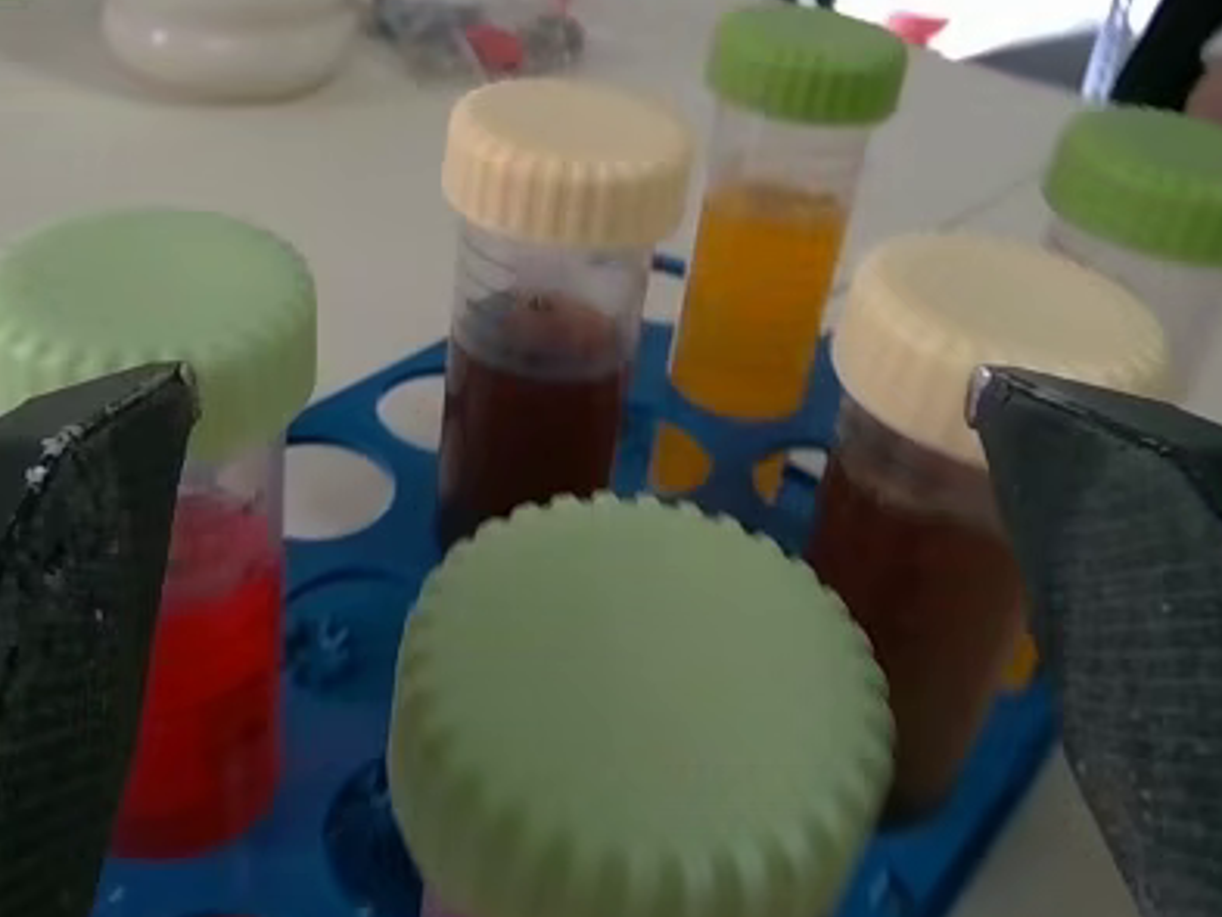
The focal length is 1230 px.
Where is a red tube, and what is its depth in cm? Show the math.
Position in the image: (638, 794)
Edges: (390, 774), (890, 774)
Apparent size = 890 - 390 = 500 px
Real size: about 3.8 cm
Depth = focal length * real size / apparent size = 1230 * 3.8 / 500 = 9.3 cm
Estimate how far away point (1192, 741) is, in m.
0.07
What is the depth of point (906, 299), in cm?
13.4
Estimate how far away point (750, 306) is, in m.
0.24
